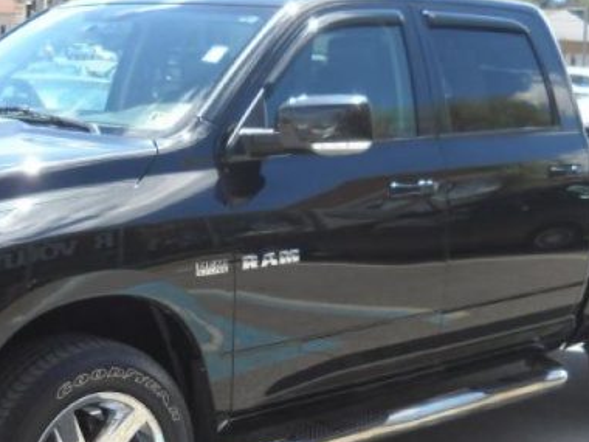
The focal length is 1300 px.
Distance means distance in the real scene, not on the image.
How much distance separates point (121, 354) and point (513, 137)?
91.8 inches

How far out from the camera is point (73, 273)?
12.7ft

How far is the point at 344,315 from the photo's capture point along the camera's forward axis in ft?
15.7

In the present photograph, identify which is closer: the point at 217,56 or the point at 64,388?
the point at 64,388

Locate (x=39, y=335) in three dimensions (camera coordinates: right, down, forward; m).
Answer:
(-0.79, 0.35, 3.97)

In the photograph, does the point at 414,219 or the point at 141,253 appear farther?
the point at 414,219

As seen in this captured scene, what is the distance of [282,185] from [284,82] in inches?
15.9

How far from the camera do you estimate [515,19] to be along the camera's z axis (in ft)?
19.8

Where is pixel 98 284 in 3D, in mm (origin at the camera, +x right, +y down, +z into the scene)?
(-598, 193, 3946)

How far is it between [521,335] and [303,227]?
5.38 feet

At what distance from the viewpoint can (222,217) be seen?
4.32m

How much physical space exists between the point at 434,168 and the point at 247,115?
0.99m

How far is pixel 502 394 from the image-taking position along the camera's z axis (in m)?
5.51

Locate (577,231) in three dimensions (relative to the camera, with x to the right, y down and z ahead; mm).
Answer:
(1261, 52, 5964)

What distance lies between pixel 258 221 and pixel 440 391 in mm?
1390

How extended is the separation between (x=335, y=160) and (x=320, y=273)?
421mm

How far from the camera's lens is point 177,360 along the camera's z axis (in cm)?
436

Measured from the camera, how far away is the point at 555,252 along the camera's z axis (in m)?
5.84

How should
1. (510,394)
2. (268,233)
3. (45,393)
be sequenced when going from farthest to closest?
(510,394), (268,233), (45,393)

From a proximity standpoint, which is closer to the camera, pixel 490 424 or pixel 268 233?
pixel 268 233

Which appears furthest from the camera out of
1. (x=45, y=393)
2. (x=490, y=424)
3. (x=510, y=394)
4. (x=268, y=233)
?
(x=490, y=424)

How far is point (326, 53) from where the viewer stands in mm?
4944

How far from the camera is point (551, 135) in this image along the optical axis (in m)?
5.88
